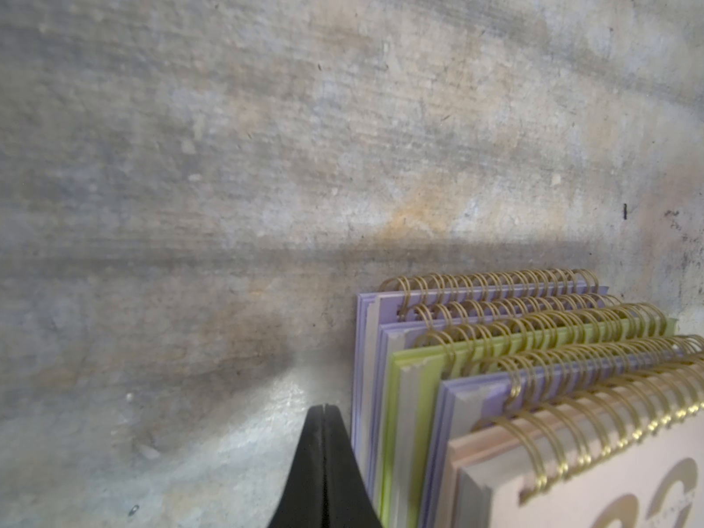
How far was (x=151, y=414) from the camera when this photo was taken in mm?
94

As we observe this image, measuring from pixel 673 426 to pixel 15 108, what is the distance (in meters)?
0.21

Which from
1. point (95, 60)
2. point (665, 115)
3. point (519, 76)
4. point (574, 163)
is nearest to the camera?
point (95, 60)

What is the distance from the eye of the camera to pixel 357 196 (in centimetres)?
11.9

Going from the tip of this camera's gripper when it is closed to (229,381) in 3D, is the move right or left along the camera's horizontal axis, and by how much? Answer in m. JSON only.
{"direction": "left", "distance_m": 0.036}

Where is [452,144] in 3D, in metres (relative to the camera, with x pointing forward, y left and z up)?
(0.137, -0.044, 0.050)

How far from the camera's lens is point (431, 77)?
0.13 m

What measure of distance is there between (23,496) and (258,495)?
7.2cm

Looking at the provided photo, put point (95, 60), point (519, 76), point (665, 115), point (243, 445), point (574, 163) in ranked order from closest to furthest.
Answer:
point (95, 60)
point (243, 445)
point (519, 76)
point (574, 163)
point (665, 115)

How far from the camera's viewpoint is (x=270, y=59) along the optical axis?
0.322 feet

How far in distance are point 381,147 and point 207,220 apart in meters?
0.07

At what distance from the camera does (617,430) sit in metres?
0.09

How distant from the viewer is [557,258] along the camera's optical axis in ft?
0.59

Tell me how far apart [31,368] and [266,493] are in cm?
9.0

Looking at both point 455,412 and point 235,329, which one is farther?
point 235,329

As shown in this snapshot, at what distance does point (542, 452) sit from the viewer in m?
0.08

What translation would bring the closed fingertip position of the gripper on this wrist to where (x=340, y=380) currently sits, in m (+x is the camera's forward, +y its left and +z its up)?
(0.029, -0.004, 0.003)

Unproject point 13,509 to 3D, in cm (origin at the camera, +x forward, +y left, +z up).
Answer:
(8.0, 10.0, -6.8)

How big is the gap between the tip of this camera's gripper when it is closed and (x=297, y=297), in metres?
0.04

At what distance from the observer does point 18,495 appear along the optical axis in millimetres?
80

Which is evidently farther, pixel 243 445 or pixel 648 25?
pixel 648 25

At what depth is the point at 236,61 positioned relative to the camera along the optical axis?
0.306 feet

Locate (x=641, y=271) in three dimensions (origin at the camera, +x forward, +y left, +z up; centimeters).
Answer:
(22.1, -19.6, -0.4)

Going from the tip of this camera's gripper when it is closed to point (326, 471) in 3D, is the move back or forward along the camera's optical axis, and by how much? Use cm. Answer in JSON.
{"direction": "back", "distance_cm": 2.7}

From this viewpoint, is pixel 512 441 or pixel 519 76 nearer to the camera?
pixel 512 441

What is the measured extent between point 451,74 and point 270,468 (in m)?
0.17

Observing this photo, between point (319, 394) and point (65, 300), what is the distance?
0.298ft
